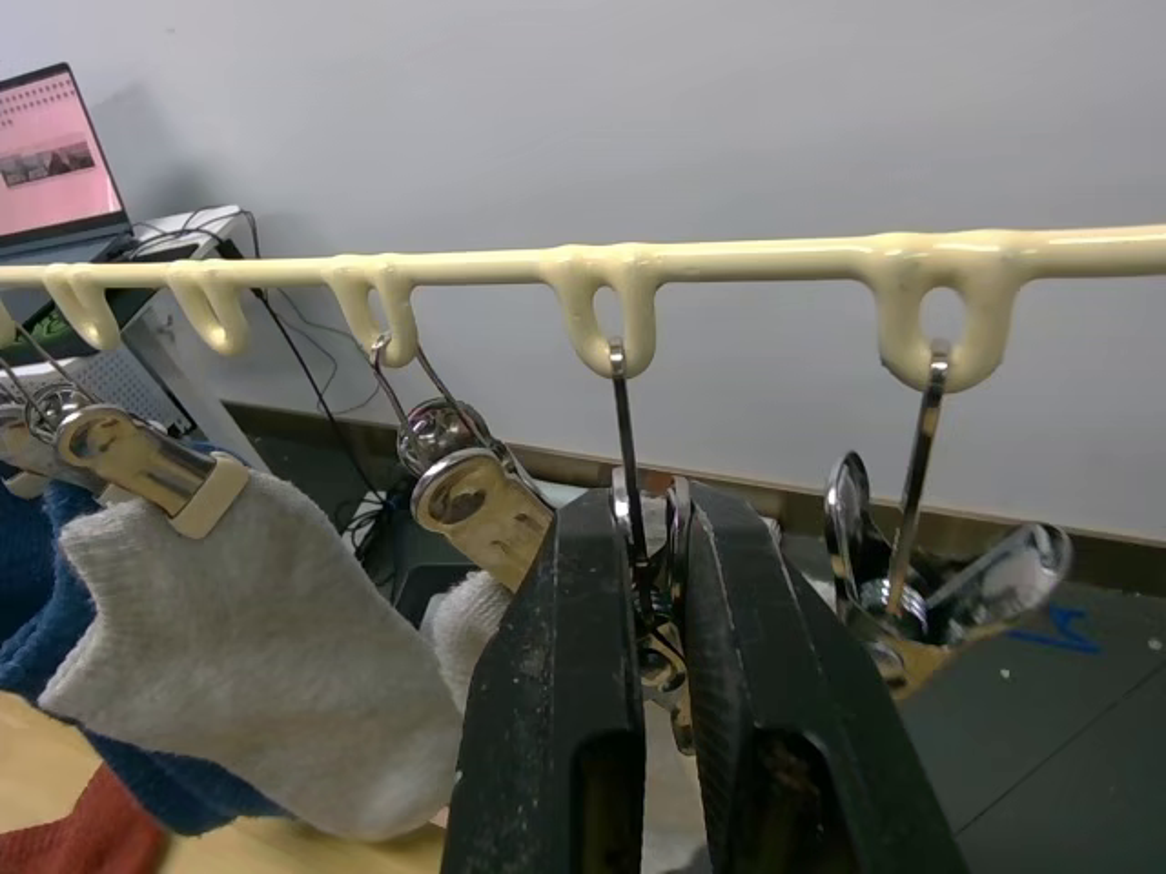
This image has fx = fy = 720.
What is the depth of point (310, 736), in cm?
23.8
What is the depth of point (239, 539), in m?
0.196
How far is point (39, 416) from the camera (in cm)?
17.2
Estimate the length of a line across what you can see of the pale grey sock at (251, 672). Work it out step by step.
True size ~ 8.7 cm
Edge pixels: (214, 760), (322, 512)
Apparent size = sqrt((322 - 214)**2 + (760 - 512)**2) = 270 px
